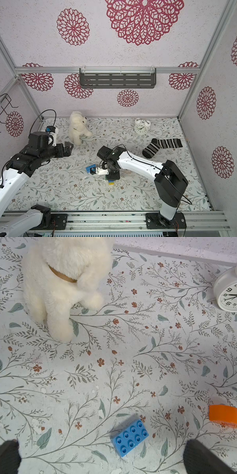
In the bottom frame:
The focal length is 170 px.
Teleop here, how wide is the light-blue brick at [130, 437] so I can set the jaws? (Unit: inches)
1.4
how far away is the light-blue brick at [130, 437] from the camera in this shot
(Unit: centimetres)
31.7
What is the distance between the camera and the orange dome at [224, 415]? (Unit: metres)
0.367
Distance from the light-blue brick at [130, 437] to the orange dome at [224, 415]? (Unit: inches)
8.4
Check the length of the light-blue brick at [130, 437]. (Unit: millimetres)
65
